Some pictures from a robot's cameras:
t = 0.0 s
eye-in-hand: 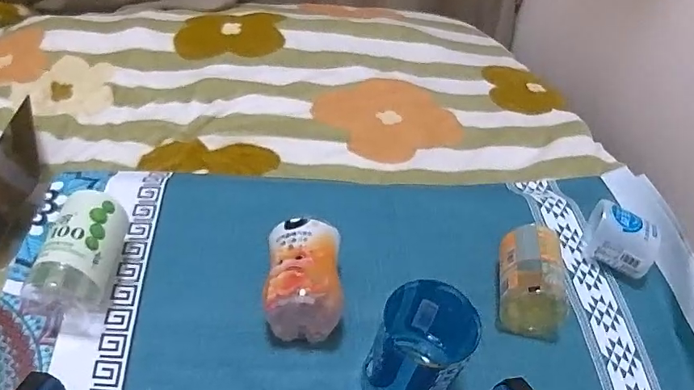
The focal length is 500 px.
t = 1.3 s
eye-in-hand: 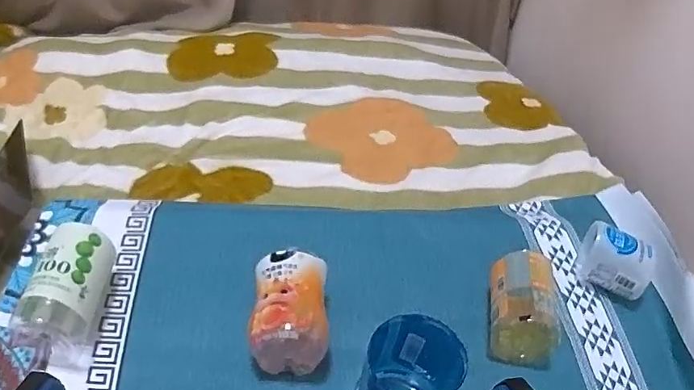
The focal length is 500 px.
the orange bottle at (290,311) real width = 5.4 cm
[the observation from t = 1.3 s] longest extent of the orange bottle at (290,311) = 9.5 cm
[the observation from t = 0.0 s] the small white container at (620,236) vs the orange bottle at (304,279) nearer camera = the orange bottle
